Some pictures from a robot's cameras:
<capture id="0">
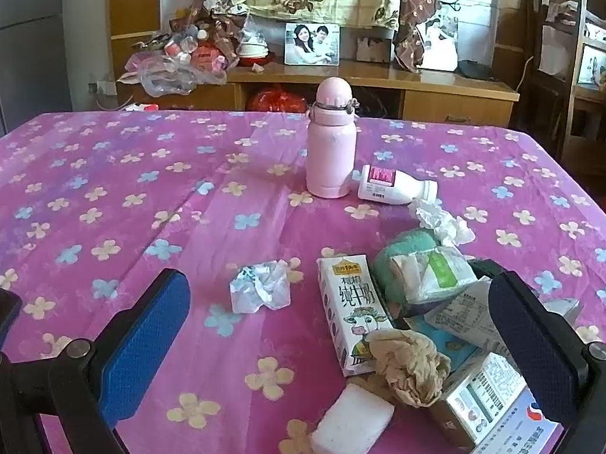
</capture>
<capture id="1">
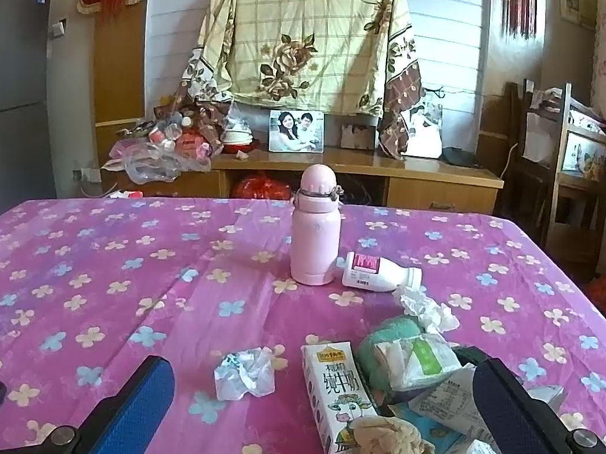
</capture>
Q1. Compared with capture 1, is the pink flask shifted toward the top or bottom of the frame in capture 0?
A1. Top

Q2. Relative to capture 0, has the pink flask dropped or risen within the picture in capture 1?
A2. Dropped

